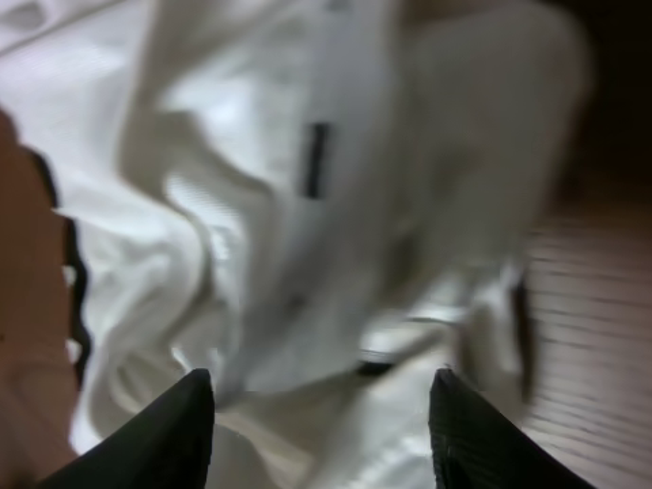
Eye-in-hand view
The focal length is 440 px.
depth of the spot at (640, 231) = 11.5 cm
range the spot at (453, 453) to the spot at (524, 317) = 6.9 cm
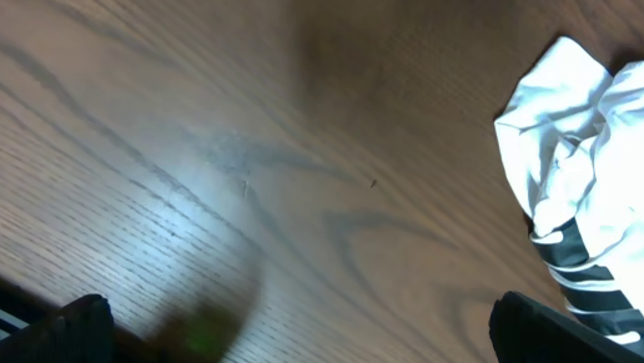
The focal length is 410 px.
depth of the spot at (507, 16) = 29.3 cm
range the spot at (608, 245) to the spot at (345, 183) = 20.6 cm
